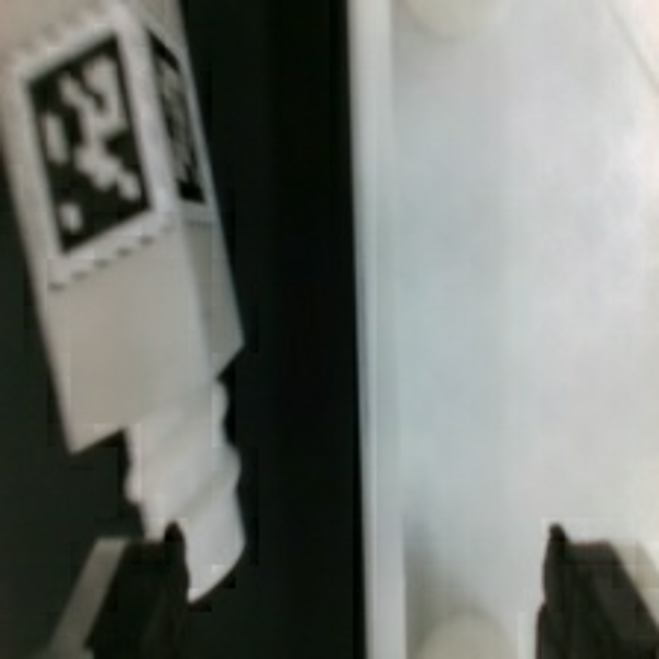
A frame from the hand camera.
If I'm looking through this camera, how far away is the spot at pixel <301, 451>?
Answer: 12.2cm
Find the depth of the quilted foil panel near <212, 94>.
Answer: I can't answer that: there isn't a quilted foil panel in the photo.
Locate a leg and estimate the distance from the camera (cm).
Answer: <119, 266>, 9.3cm
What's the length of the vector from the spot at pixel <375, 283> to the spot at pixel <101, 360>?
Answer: 6.3cm
